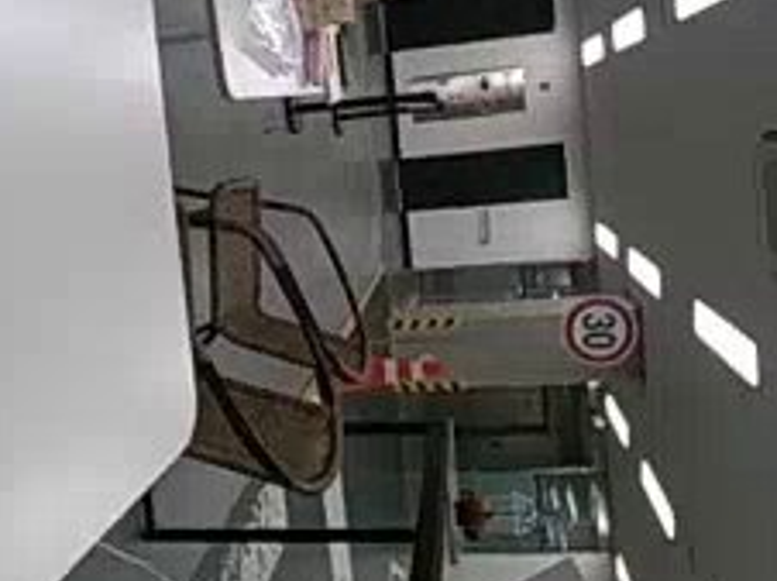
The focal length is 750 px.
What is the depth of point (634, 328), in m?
4.64
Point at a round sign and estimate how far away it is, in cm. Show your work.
Location: (603, 328)
Edge pixels: (565, 331), (641, 331)
Span in the image = 641 - 565 = 76 px
Real span: about 46.7 cm
Depth = focal length * real span / span in the image = 750 * 46.7 / 76 = 460.9 cm
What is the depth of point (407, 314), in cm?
830.1
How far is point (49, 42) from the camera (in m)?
0.48
